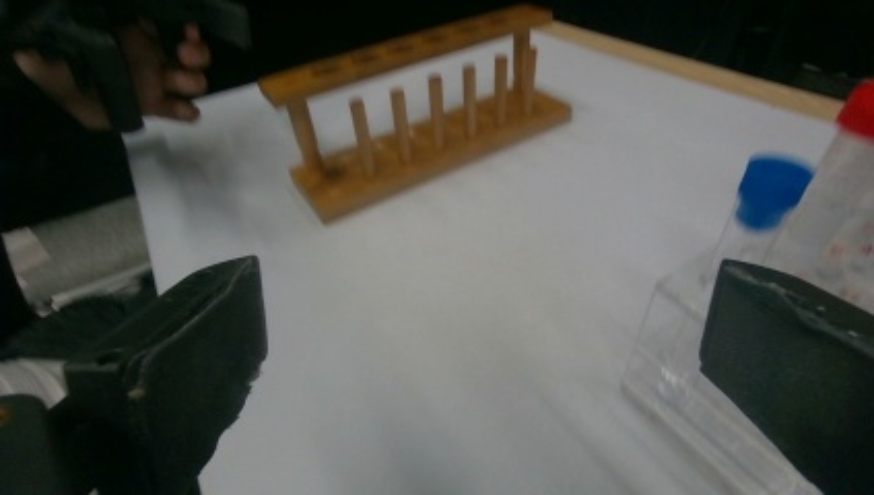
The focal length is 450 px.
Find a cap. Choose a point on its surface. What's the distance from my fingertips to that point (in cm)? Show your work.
Where the fingertips would meet: at (471, 273), depth ≈ 11.2 cm
Cap: at (778, 174), depth ≈ 12.7 cm
Ahead = object depth - fingertip depth = 12.7 - 11.2 = 1.5 cm
Right of the fingertips ≈ 8.9 cm
Down from the fingertips ≈ -2.7 cm
Total distance = √(ahead² + right² + down²) = √(1.5² + 8.9² + (-2.7)²) = 9.4 cm
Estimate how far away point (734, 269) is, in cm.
7.9
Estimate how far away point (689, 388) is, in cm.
17.1
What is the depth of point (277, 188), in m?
0.360
